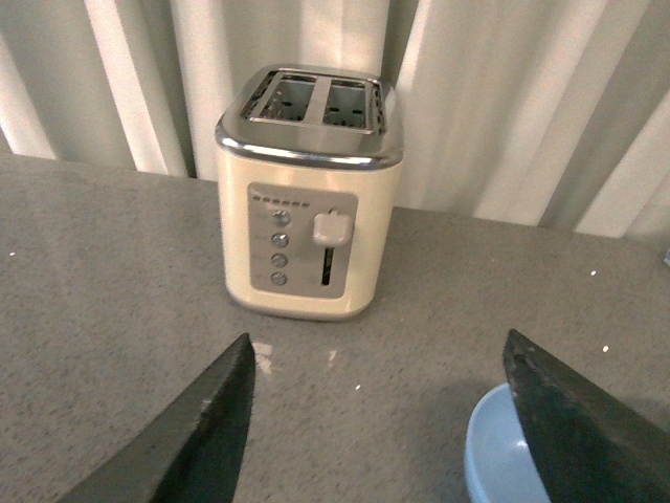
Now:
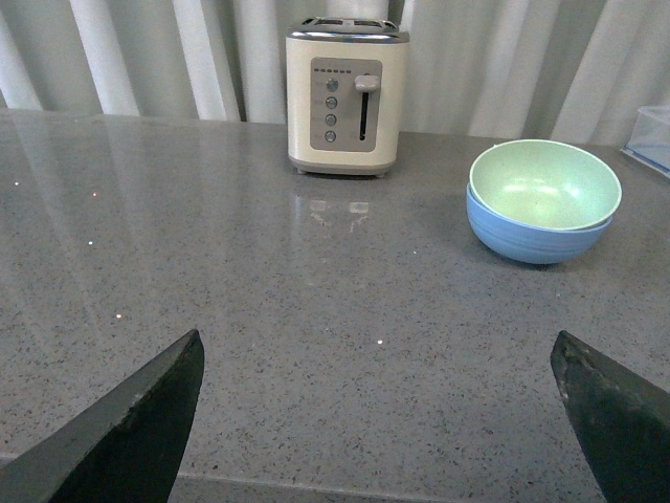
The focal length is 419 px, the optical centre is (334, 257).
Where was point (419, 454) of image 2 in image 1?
out of view
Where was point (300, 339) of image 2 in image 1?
out of view
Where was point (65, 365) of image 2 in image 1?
out of view
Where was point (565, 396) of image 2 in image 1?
on the gripper
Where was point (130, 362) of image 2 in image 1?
out of view
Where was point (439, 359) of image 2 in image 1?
out of view
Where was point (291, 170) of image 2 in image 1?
[231, 298]
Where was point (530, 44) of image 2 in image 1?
[565, 122]
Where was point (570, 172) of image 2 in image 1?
hidden
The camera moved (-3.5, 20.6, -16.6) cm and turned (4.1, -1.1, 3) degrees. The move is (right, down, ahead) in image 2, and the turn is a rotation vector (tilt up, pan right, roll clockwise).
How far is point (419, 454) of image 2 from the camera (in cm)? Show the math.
Match in image 1: out of view, so can't triangulate
Depth by eye ≈ 24.1 cm
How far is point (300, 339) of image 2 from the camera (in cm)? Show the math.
Match in image 1: out of view, so can't triangulate
Depth by eye ≈ 31.6 cm
